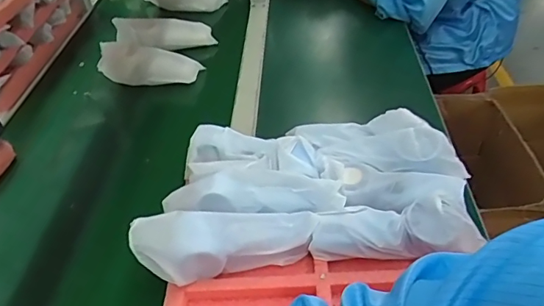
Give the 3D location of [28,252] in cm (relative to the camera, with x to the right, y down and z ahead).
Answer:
(-33.5, 13.7, 66.1)

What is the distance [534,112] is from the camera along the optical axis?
1.431 meters

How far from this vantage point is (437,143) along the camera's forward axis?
23.11 inches

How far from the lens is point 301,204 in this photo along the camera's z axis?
55.1cm

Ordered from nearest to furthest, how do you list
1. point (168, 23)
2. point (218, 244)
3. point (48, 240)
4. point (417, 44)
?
1. point (218, 244)
2. point (48, 240)
3. point (168, 23)
4. point (417, 44)

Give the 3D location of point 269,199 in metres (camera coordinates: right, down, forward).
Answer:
(-0.003, 0.054, 0.551)

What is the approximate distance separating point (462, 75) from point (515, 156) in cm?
27.2

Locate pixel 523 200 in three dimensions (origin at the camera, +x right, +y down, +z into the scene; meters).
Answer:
(0.749, 0.141, 1.431)

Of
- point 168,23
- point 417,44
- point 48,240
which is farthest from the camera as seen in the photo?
point 417,44

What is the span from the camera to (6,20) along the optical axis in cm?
87.8

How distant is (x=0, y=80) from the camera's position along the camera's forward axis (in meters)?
0.862

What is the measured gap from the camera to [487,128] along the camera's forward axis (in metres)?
1.304

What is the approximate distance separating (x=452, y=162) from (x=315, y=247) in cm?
20.3

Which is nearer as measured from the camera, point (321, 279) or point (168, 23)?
point (321, 279)

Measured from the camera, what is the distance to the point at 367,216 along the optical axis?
1.747 feet

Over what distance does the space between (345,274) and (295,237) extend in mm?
66

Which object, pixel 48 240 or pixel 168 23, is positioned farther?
pixel 168 23

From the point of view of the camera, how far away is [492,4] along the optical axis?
1.333 metres

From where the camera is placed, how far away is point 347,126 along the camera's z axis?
0.654m

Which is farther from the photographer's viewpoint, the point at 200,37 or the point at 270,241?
the point at 200,37

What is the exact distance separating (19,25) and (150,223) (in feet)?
2.008

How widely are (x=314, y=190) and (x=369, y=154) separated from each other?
3.85 inches

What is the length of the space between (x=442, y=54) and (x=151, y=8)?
780 millimetres
